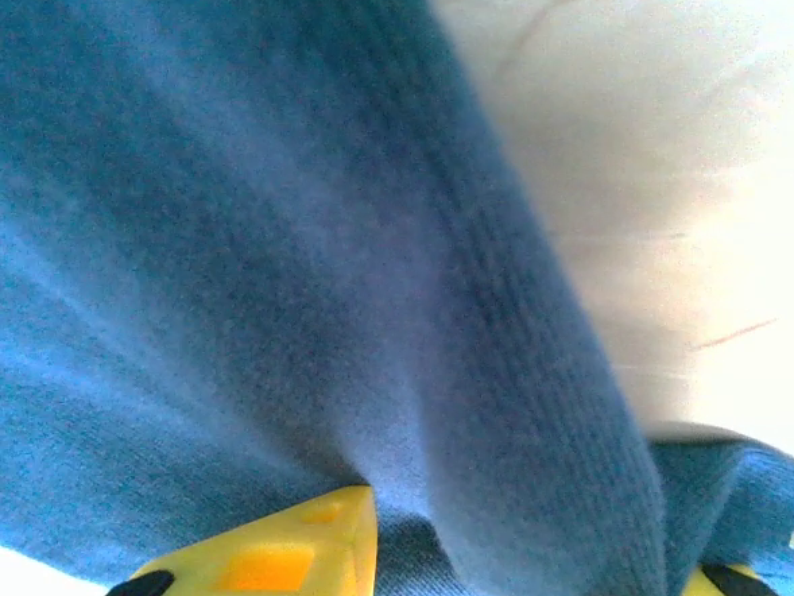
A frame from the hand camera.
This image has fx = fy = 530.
### On the wrist camera, does the arm need to shift up or down to be pointed dead at the blue cloth at (405, 322)?
up

### Sideways adjustment for the blue cloth at (405, 322)?
left: 0.3 cm

### How far does the blue cloth at (405, 322) lie from the point of view of this shot?
approximately 5.4 cm

